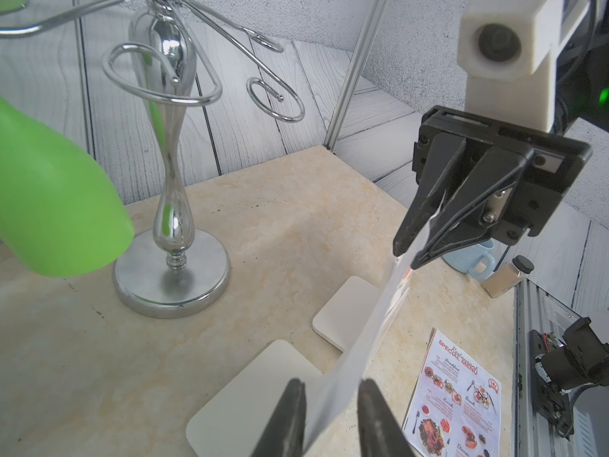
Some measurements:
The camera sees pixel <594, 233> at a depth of 56 cm.
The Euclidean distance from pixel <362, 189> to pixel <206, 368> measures 58 cm.
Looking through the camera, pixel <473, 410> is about 37 cm away.
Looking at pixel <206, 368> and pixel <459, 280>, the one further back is pixel <459, 280>.
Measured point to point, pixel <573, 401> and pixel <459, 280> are 27 cm apart.
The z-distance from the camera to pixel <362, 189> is 74 cm.
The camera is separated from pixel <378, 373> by 37 cm.
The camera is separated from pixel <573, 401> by 40 cm.
